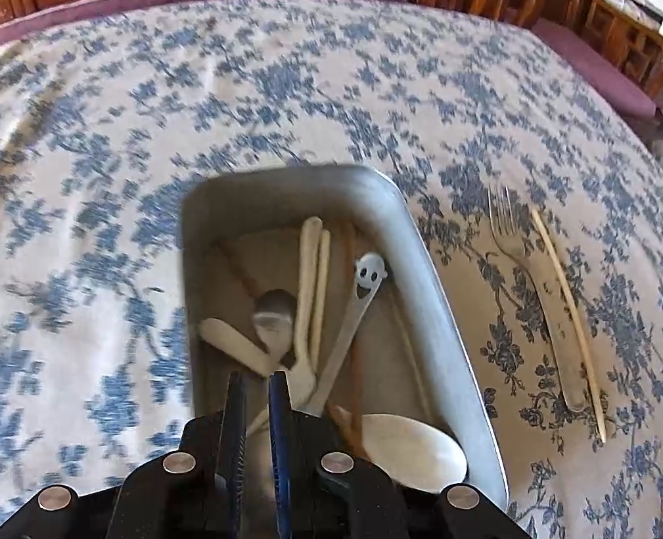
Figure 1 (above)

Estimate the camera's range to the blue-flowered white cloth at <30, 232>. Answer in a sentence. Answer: The depth is 9.2 inches.
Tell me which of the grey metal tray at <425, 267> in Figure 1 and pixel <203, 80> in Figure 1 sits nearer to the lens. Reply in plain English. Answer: The grey metal tray at <425, 267> in Figure 1, by the look of it.
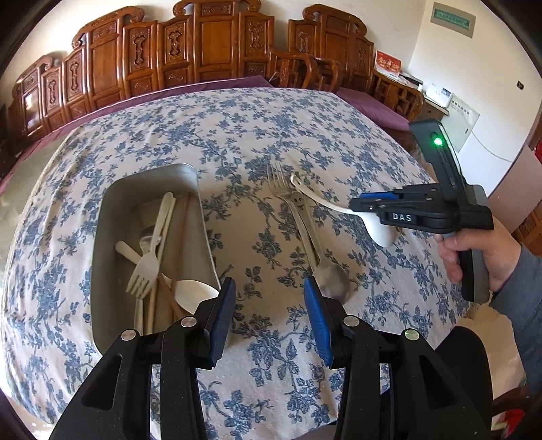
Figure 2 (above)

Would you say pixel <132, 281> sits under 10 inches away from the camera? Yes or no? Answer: yes
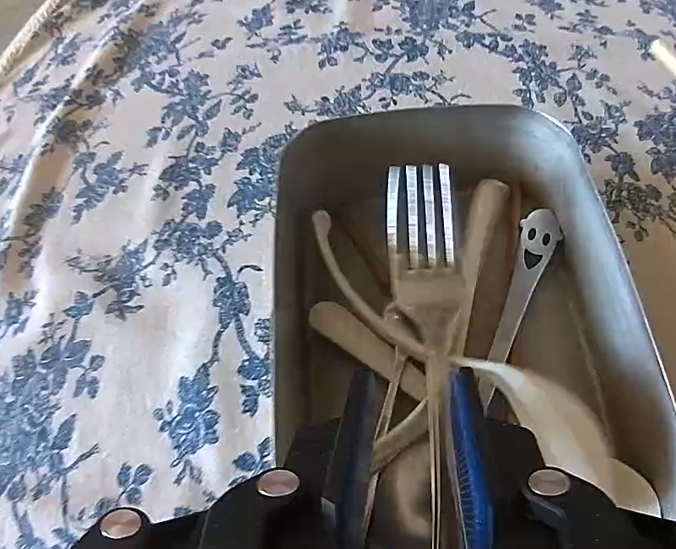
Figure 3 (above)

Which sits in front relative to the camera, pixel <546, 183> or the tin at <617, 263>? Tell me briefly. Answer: Closer: the tin at <617, 263>
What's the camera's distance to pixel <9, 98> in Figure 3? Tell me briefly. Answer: Estimated at 14.7 inches.
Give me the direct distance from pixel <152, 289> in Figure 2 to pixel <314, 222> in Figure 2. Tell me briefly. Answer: Looks like 8.2 inches.
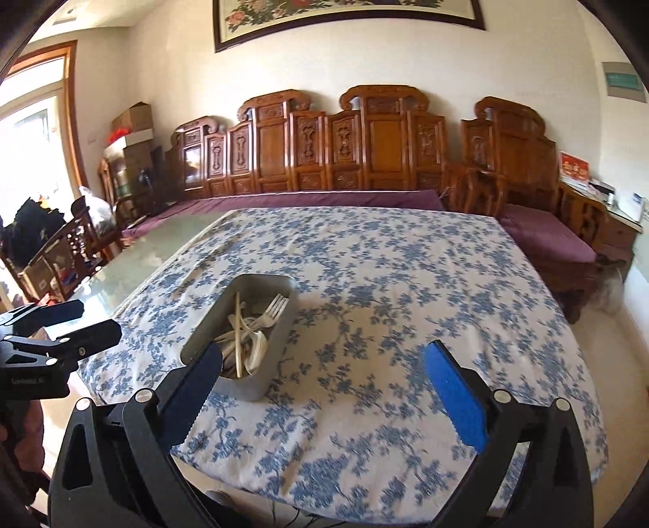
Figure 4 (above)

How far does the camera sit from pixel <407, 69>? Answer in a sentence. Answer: Pixel <407, 69> sits about 40.5 inches away.
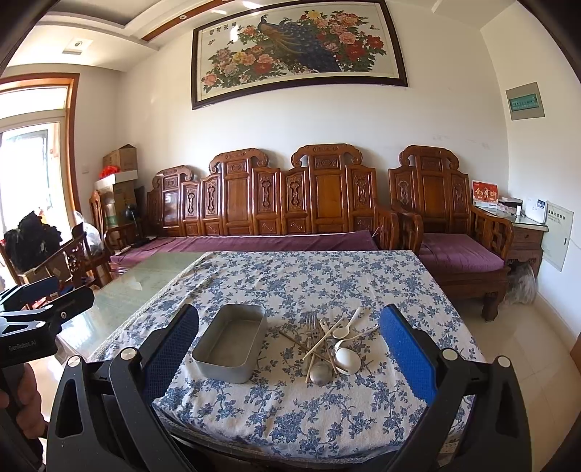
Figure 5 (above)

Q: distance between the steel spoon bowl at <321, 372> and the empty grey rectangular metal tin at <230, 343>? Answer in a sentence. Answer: I get 9.0 inches.
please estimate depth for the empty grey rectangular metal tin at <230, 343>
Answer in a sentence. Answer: Its depth is about 19.2 inches.
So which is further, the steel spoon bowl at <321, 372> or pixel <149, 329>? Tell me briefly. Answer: Pixel <149, 329>, I'd say.
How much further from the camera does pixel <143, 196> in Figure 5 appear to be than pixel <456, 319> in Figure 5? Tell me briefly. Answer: Approximately 58.9 inches.
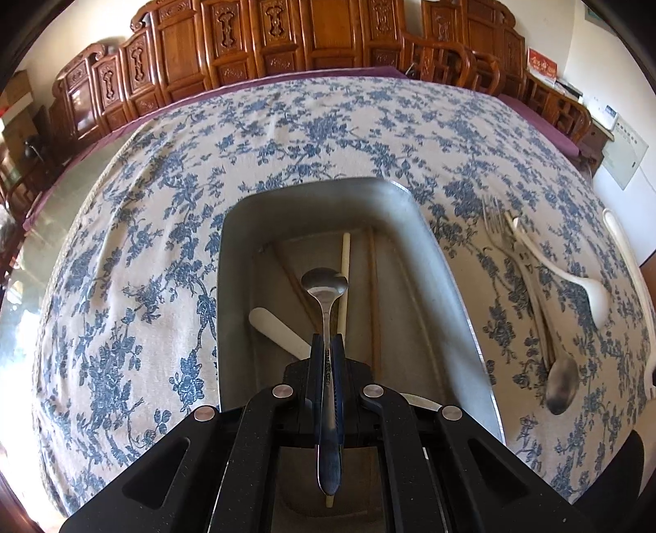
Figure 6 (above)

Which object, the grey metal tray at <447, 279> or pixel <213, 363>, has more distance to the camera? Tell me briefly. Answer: Looks like pixel <213, 363>.
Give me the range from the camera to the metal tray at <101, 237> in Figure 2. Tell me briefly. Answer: Depth: 6.6 inches.
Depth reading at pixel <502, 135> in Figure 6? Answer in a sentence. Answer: It's roughly 12.7 inches from the lens.
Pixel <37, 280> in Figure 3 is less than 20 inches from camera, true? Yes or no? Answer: yes
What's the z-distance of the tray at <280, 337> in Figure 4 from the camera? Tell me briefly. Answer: Depth: 13.3 inches.
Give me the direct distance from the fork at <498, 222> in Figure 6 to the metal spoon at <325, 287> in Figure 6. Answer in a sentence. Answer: That's roughly 7.8 inches.
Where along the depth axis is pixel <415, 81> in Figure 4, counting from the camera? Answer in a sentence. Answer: I'd say 41.6 inches.
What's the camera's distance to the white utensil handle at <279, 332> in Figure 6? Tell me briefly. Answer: Maybe 5.9 inches.
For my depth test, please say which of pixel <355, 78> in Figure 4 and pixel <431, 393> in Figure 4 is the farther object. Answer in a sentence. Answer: Pixel <355, 78> in Figure 4 is the farther one.
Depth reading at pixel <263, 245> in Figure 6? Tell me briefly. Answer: 7.4 inches from the camera.
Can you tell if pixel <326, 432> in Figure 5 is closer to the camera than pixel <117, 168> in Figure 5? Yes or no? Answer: yes
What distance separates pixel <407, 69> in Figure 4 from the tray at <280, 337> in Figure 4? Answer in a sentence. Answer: They're about 61.1 inches apart.
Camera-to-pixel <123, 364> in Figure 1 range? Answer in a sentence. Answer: Pixel <123, 364> in Figure 1 sits about 7.7 inches away.
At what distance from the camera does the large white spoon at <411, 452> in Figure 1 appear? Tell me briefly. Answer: Depth: 7.0 inches.
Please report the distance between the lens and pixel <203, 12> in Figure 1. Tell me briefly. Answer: About 19.0 inches from the camera.
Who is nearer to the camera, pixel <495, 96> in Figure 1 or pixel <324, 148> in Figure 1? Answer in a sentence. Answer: Pixel <324, 148> in Figure 1 is the nearer one.
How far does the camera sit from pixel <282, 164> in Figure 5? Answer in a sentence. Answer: The camera is 64.9 inches from pixel <282, 164> in Figure 5.
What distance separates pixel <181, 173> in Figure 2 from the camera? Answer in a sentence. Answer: Its depth is about 9.3 inches.
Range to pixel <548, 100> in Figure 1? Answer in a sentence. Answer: That's 18.3 inches.
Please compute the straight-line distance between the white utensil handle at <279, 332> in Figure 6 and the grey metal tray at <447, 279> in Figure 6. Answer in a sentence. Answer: My estimate is 4.0 inches.
